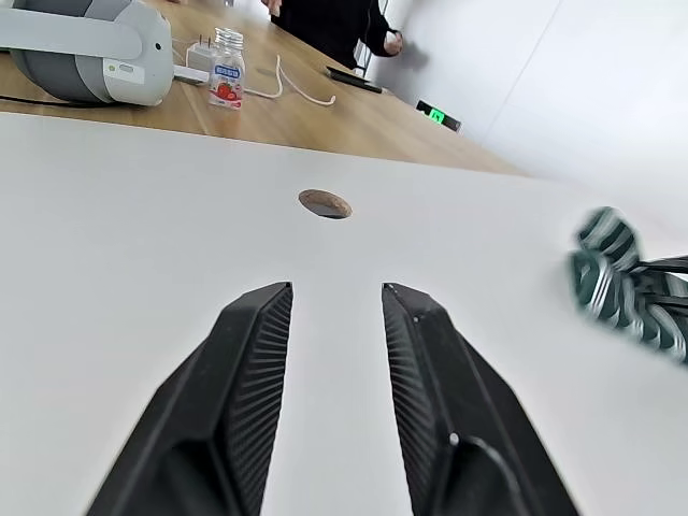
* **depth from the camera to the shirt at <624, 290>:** 30.4 centimeters.
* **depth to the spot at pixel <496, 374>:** 6.1 centimeters.
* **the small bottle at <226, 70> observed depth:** 36.3 centimeters.
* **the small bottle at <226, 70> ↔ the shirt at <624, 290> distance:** 46.5 centimeters.
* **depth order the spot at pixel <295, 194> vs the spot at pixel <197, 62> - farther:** The spot at pixel <197, 62>.
